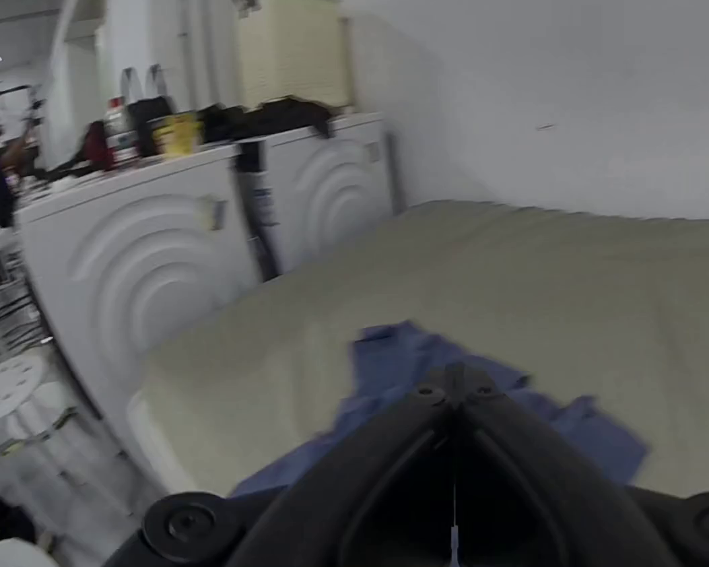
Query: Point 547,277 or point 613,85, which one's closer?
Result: Point 547,277
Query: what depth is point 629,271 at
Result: About 64.9 cm
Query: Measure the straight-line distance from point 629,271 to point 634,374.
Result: About 31.9 cm
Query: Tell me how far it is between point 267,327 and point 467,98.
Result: About 107.0 cm
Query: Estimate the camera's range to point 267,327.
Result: About 76.6 cm
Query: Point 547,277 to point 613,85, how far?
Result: About 71.0 cm
